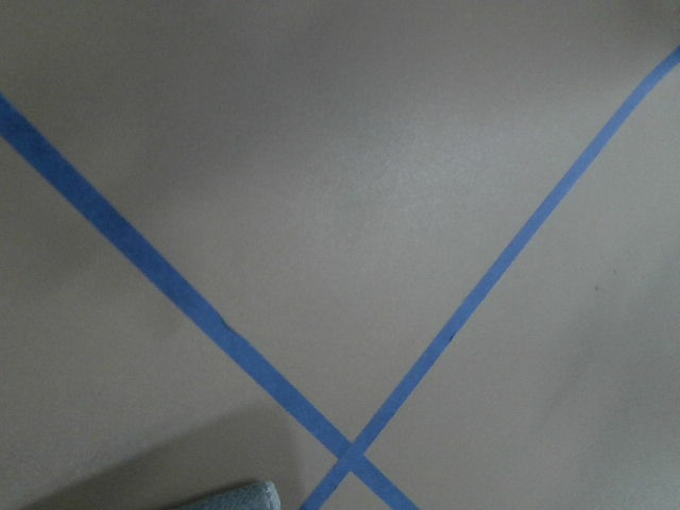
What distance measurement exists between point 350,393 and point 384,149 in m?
0.132

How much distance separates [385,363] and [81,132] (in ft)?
0.600

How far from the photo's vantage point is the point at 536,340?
0.342 meters

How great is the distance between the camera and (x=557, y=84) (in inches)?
12.65

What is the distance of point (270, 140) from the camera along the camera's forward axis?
243 mm

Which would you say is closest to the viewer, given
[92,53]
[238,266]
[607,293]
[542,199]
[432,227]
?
[92,53]

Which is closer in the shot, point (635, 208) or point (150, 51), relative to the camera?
point (150, 51)

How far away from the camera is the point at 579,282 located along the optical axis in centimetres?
35.4

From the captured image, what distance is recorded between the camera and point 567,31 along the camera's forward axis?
0.321 metres

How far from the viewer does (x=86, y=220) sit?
0.692 feet

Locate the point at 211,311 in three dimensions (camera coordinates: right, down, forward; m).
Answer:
(-0.080, 0.026, 0.240)

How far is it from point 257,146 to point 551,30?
0.645ft

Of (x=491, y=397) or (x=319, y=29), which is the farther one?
(x=491, y=397)

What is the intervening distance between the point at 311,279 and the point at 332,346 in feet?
0.125

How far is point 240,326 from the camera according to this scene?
0.248 m

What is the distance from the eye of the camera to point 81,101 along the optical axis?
0.204 metres

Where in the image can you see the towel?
(228, 497)

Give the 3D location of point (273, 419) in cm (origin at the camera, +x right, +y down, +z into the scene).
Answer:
(-5.6, 8.3, 26.2)
